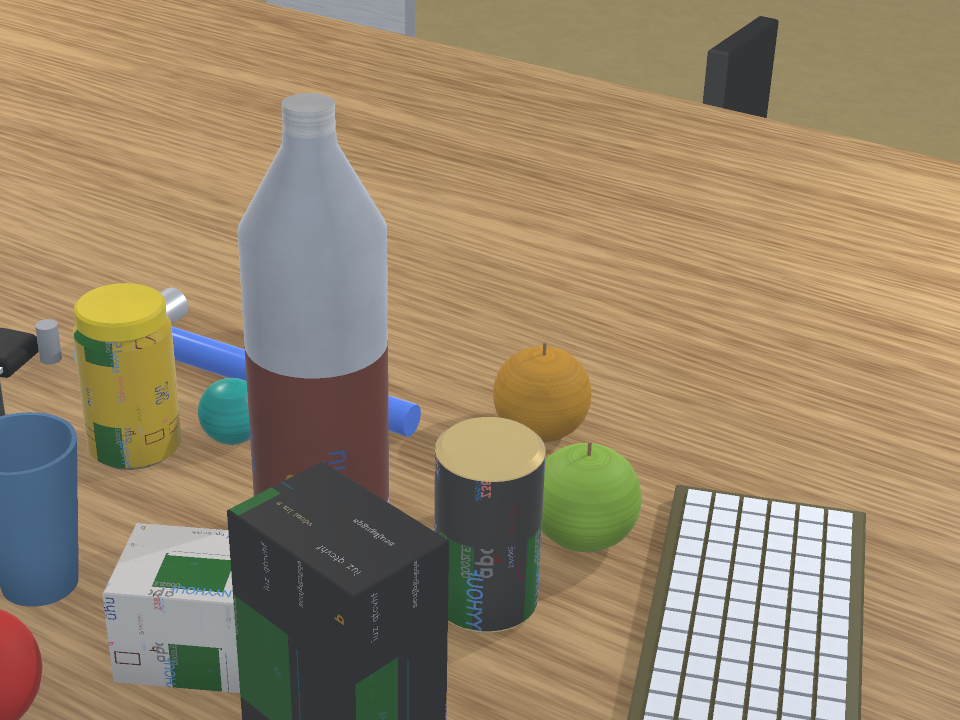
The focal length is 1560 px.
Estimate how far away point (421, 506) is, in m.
1.080
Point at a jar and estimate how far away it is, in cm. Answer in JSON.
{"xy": [127, 376], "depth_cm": 106.4}
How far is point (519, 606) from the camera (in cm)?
96.0
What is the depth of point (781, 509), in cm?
105.8
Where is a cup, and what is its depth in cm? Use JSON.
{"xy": [38, 508], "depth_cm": 93.6}
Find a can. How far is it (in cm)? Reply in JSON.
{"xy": [490, 520], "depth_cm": 91.8}
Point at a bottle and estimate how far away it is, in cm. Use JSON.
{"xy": [315, 310], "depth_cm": 90.2}
